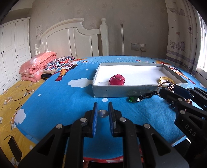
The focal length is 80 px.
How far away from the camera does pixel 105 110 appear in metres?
0.119

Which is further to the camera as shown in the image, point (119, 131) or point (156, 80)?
point (156, 80)

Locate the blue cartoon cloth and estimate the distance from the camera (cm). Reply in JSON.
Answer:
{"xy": [58, 98], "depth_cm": 18.7}

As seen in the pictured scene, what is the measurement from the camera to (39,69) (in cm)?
76.9

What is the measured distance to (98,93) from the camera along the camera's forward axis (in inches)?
6.93

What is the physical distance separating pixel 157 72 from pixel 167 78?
2.55 inches

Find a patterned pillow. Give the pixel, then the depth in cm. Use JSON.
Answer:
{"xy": [58, 63], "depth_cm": 64.5}

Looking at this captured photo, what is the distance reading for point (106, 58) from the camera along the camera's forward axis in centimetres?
51.1

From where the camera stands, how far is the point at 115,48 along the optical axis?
864 millimetres

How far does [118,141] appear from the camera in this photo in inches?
3.67

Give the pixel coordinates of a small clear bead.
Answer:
(103, 113)

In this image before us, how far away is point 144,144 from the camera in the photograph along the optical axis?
0.049 meters

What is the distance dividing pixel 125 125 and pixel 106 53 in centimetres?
90.0

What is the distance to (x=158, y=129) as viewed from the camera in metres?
0.094

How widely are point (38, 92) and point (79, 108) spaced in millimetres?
193

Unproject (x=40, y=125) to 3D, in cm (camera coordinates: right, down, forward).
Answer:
(-12.8, 8.4, 11.0)

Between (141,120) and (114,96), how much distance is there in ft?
0.267

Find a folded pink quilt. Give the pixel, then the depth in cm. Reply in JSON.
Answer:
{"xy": [37, 66], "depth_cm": 73.5}

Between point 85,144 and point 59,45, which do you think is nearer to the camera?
point 85,144

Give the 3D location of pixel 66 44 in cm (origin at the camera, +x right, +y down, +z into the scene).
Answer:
(-52.5, -57.9, 94.2)
